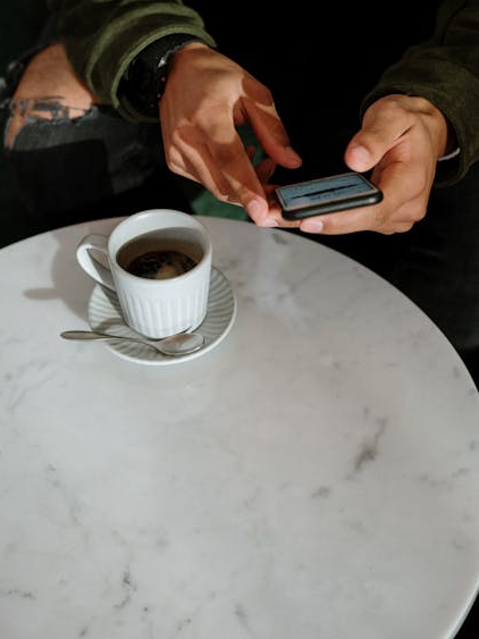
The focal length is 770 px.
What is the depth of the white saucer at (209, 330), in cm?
75.5
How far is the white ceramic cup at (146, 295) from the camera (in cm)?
72.1
